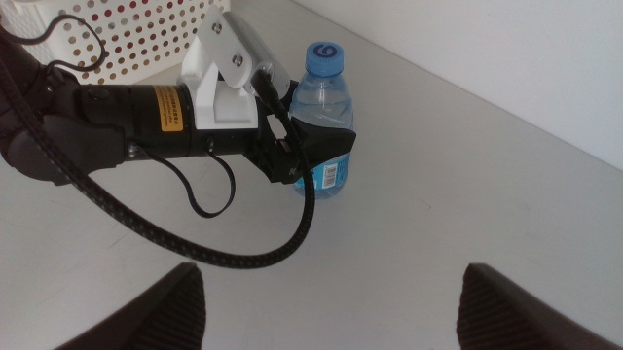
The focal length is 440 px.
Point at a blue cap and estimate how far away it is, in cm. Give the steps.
Position in the image: (325, 52)
Edge pixels: (306, 59), (343, 59)
Span in pixels = 343 - 306 = 37 px
Actual span ~ 3.1 cm
Distance from the camera = focal length * actual span / span in pixels = 440 * 3.1 / 37 = 36.9 cm
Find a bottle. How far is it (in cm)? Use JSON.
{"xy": [321, 107], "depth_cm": 38.7}
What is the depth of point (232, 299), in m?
0.397
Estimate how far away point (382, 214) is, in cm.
47.3
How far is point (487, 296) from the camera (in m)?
0.101
